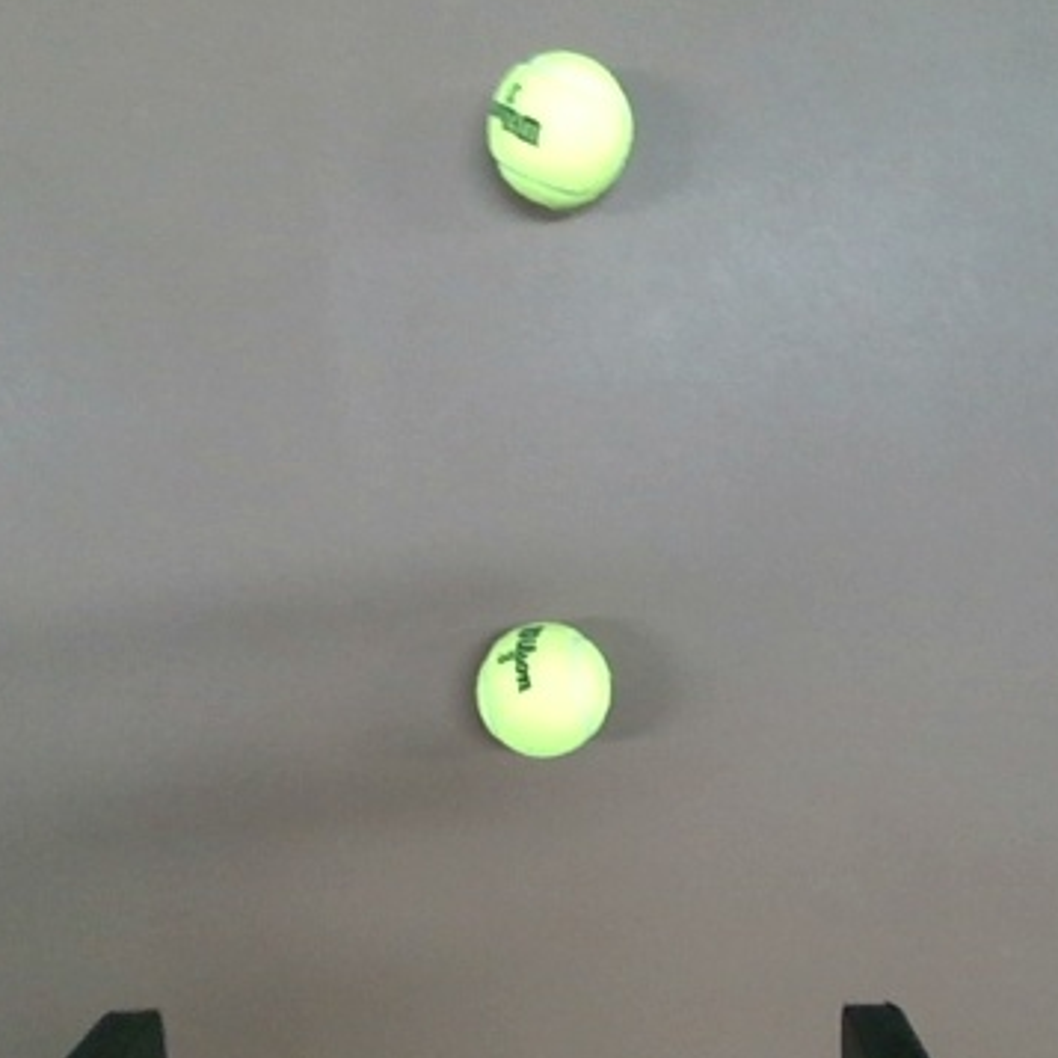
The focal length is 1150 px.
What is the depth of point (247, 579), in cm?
62.1
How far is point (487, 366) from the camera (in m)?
0.600
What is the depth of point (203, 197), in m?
0.586
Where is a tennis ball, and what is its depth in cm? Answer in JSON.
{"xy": [558, 114], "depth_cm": 52.1}
